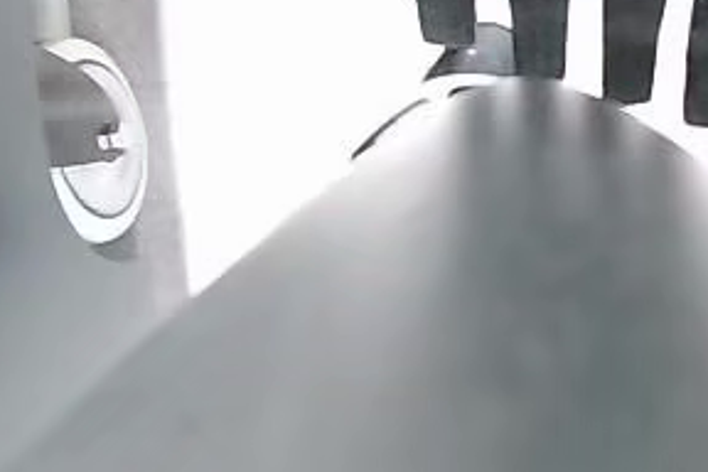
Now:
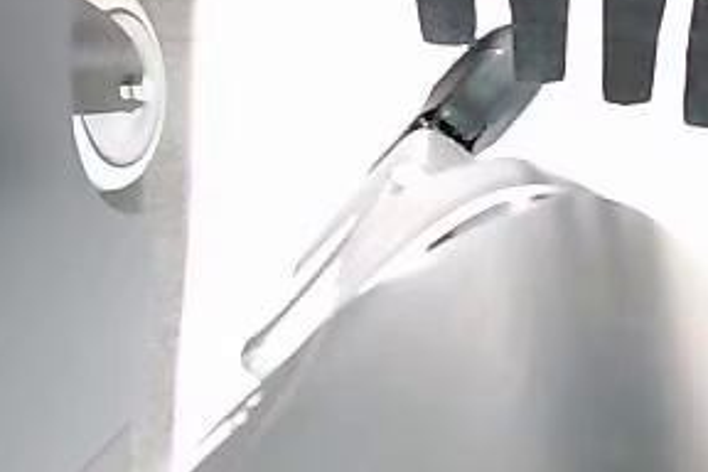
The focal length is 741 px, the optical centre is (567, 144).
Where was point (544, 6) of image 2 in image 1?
on the gripper
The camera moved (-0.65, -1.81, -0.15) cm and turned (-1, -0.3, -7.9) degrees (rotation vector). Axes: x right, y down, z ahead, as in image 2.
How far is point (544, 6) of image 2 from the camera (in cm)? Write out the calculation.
Match in image 1: it moves with the camera, so can't triangulate
Estimated depth ≈ 17.6 cm
